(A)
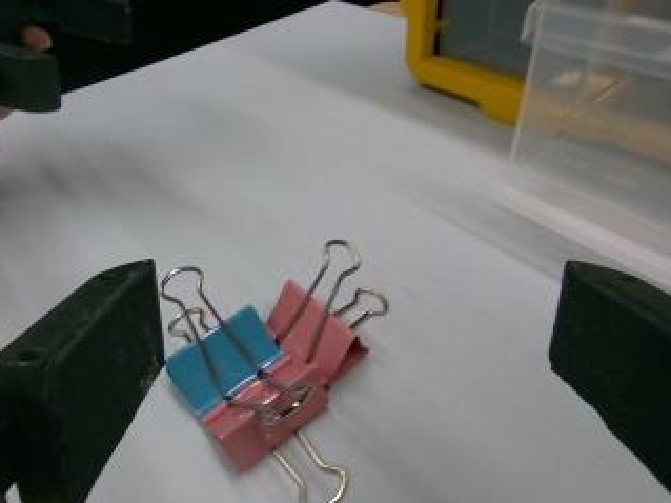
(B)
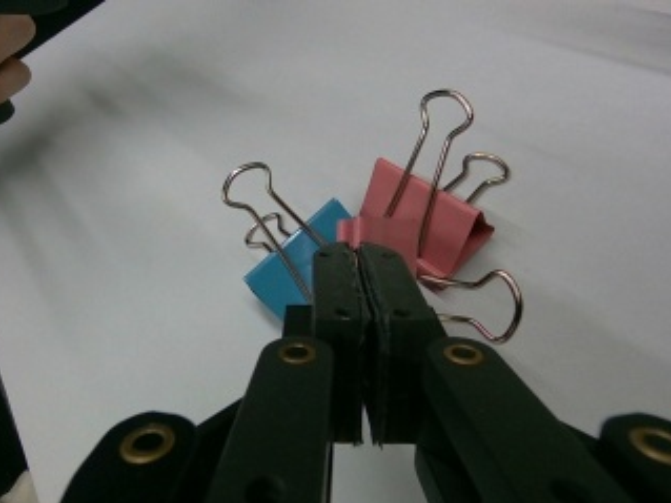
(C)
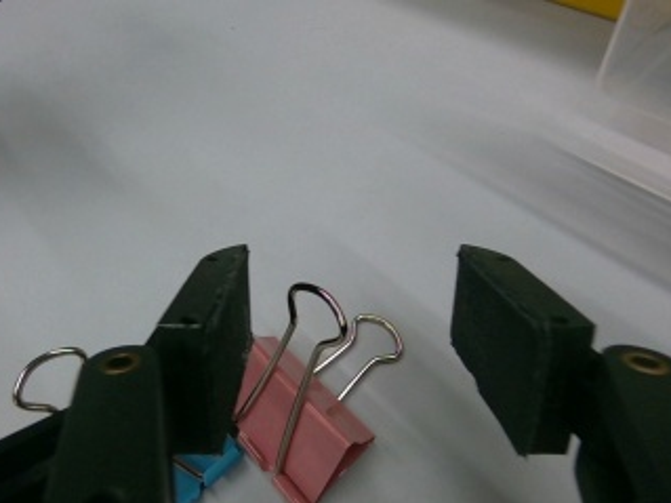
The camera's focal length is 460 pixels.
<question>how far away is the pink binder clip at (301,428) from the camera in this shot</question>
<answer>11cm</answer>
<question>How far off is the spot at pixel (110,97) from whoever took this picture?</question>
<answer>23cm</answer>
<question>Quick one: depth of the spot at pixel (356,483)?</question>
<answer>12cm</answer>
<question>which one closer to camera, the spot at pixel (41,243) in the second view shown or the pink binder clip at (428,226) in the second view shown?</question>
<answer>The pink binder clip at (428,226) in the second view shown</answer>
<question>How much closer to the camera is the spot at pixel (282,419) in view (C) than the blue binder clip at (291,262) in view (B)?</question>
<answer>3cm</answer>
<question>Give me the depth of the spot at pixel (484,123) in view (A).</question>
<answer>32cm</answer>
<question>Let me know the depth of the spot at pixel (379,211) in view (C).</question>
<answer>17cm</answer>
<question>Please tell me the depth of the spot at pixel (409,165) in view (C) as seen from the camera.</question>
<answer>18cm</answer>
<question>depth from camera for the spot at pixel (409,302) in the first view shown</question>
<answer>21cm</answer>
